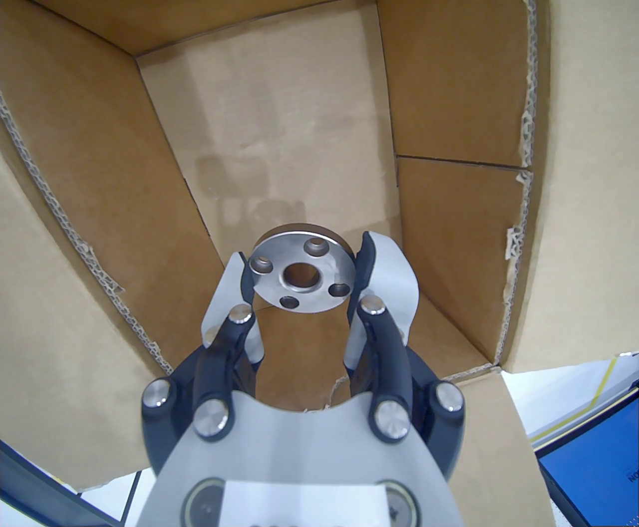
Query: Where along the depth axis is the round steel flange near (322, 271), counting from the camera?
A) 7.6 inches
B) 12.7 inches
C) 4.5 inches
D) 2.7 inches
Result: C
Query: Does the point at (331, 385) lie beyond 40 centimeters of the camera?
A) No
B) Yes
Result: A
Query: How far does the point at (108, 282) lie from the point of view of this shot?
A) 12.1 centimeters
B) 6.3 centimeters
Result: A
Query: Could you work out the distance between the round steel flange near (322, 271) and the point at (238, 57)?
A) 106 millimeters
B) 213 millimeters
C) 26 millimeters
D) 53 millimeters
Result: B
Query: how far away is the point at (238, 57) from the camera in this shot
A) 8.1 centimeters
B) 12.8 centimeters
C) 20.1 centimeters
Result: C
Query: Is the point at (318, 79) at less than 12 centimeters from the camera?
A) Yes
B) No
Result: B
